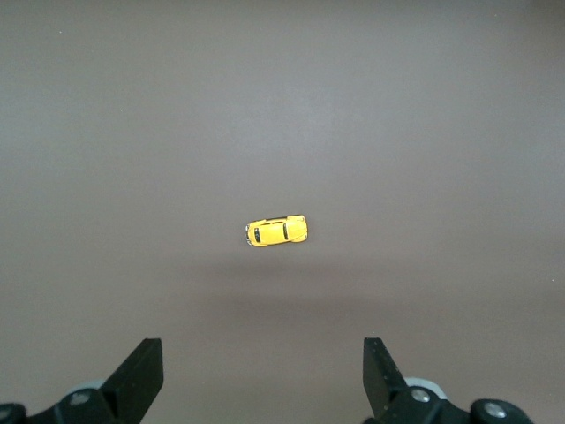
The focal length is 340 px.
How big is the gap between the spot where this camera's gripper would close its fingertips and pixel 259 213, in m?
0.47

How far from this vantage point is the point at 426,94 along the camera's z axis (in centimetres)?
59.0

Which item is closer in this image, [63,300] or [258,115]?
[258,115]

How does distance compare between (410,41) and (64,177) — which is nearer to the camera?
(410,41)

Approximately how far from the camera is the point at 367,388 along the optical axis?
0.499 feet

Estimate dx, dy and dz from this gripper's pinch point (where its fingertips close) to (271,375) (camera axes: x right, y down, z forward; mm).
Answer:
(-16, 246, 492)

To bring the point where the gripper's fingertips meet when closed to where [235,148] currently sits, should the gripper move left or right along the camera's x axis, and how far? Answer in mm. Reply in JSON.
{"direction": "left", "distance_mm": 79}

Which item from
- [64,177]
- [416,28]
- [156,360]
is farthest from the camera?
[64,177]

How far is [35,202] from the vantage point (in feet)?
2.08

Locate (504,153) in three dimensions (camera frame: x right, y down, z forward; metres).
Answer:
(0.386, -0.110, 0.597)

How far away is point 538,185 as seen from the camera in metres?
0.60

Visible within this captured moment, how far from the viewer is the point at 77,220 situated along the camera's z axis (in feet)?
2.08

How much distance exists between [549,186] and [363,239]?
0.34 meters

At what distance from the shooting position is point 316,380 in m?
0.65

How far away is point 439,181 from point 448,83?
0.17 m

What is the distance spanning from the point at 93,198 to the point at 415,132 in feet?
1.95

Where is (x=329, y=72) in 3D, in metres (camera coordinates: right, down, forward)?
(0.077, -0.248, 0.591)

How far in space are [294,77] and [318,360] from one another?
1.713ft

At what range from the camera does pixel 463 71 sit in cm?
58.4

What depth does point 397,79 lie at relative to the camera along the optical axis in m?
0.59

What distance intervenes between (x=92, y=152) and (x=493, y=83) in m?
0.72

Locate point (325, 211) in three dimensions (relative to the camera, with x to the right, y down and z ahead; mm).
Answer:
(72, -8, 619)

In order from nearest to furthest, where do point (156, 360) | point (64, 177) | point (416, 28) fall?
point (156, 360)
point (416, 28)
point (64, 177)

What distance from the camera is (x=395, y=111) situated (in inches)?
23.43

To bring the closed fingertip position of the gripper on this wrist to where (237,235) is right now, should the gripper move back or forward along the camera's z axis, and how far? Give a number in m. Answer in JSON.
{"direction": "forward", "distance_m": 0.465}

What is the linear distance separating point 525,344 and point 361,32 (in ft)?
2.11
